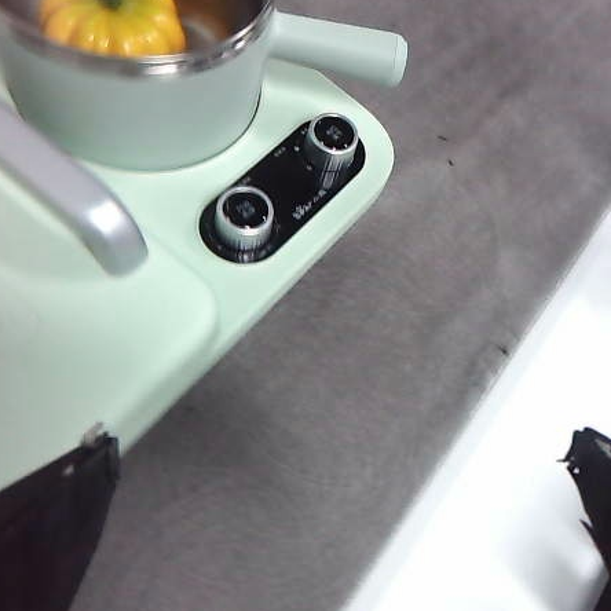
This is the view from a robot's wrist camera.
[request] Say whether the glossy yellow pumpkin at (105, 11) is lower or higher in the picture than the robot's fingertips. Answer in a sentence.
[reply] The glossy yellow pumpkin at (105, 11) is higher in the picture.
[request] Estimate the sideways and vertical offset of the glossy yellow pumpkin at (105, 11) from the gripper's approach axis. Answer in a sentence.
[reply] To center the glossy yellow pumpkin at (105, 11) on the tool axis, the gripper moves 5.3 inches to the left and 3.9 inches up.
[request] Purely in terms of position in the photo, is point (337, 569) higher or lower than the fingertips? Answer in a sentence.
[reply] Point (337, 569) is lower in the photo.
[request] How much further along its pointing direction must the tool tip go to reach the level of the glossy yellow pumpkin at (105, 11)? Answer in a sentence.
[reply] To be level with the glossy yellow pumpkin at (105, 11), the gripper must still advance 10.9 inches.
